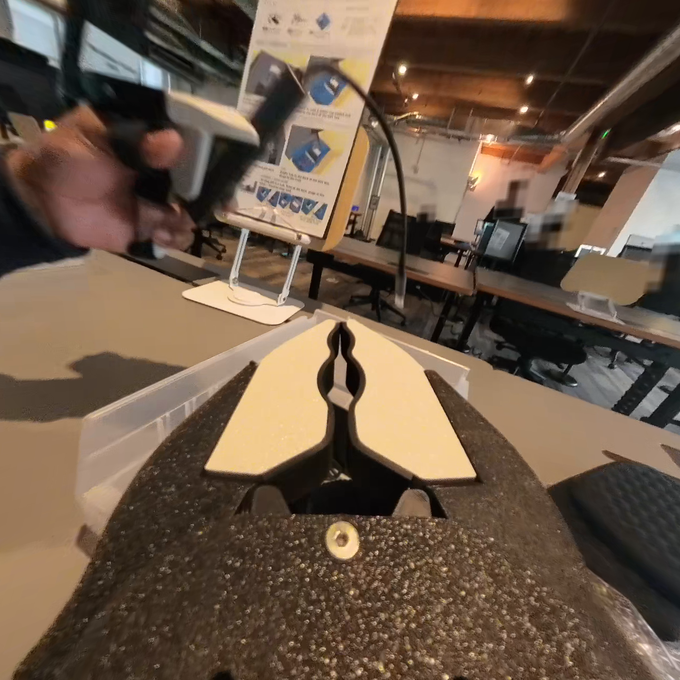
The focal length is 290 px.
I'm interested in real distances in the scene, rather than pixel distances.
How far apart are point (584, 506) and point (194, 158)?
463 mm

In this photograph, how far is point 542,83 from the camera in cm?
473.8

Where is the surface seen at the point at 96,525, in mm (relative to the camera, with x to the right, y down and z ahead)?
(-154, 117, 180)

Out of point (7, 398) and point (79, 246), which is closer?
point (79, 246)

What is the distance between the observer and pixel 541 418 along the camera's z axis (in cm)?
47.7

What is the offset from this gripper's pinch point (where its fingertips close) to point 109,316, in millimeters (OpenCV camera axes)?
(-376, -30, 320)

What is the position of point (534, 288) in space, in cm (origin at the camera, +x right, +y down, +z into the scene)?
(121.9, -32.2, 178.4)

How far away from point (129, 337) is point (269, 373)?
0.44 m

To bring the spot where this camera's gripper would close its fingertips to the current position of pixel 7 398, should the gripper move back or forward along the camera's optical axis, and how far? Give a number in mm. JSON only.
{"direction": "forward", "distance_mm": 145}

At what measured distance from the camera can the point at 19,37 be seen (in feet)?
15.21

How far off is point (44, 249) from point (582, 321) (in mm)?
1992

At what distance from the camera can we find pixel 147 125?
18.4cm

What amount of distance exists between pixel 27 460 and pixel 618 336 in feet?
6.93

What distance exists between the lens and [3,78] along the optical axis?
4040mm

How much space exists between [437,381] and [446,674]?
0.07 meters

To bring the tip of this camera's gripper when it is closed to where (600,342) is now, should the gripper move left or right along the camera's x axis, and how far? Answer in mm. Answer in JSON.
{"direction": "right", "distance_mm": 1344}

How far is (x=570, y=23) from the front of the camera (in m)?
2.95

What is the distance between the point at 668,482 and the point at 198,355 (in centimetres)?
62.4

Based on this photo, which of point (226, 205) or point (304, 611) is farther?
point (226, 205)

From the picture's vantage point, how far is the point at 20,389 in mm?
302

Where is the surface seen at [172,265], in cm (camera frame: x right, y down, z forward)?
(-43.5, -19.4, 74.2)

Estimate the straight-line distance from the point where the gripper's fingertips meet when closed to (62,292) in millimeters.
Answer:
610

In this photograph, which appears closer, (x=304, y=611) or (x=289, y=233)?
(x=304, y=611)

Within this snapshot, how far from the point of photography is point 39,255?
21.3 cm

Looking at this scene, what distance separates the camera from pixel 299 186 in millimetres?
570

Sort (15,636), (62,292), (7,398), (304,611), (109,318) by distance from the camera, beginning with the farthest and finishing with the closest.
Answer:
(62,292), (109,318), (7,398), (15,636), (304,611)

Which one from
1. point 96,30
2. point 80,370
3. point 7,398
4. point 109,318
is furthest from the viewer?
point 109,318
